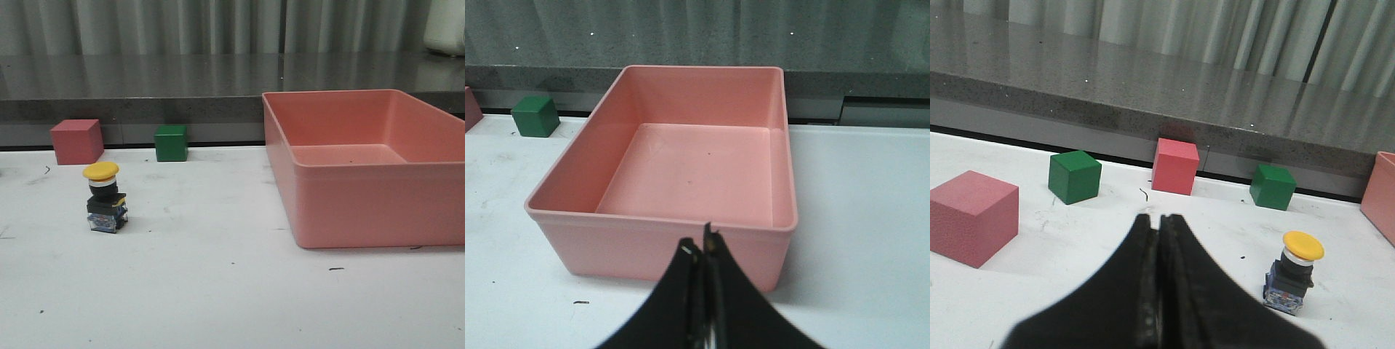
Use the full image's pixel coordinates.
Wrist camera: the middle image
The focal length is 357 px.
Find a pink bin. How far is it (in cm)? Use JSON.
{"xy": [662, 248], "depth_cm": 32.4}
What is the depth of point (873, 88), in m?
0.53
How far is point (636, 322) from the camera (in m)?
0.07
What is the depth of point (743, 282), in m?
0.08
